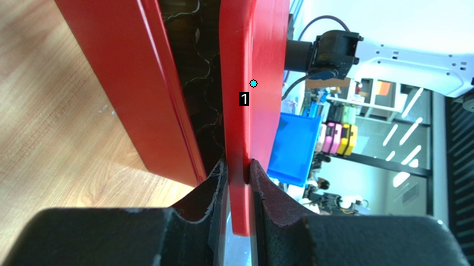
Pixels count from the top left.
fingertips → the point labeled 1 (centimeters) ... 6
